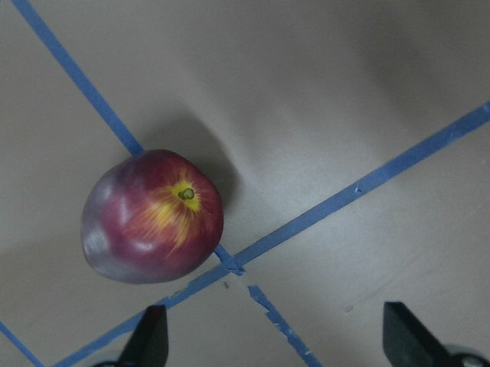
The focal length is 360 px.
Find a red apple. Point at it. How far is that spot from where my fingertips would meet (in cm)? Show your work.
Where the fingertips would meet: pixel (272, 311), depth ~ 16.0 cm
Red apple: pixel (151, 217), depth ~ 17.7 cm
Ahead = object depth - fingertip depth = 17.7 - 16.0 = 1.7 cm
Right of the fingertips ~ -5.9 cm
Down from the fingertips ~ -4.1 cm
Straight-line distance = sqrt(ahead**2 + right**2 + down**2) = sqrt(1.7**2 + (-5.9)**2 + (-4.1)**2) = 7.4 cm
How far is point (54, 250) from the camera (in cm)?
28.8
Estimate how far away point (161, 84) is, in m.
0.225
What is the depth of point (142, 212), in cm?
17.7
